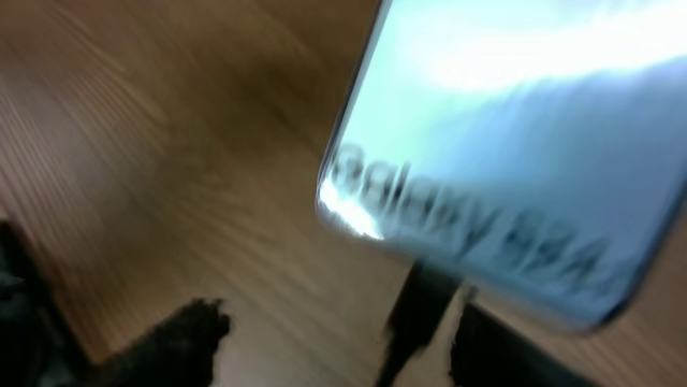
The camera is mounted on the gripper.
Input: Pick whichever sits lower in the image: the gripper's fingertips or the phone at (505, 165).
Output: the gripper's fingertips
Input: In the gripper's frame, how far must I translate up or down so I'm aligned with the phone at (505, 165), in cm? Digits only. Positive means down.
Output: -4.3
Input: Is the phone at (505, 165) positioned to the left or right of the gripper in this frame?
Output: right
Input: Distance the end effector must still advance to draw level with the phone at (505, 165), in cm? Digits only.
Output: 0.6
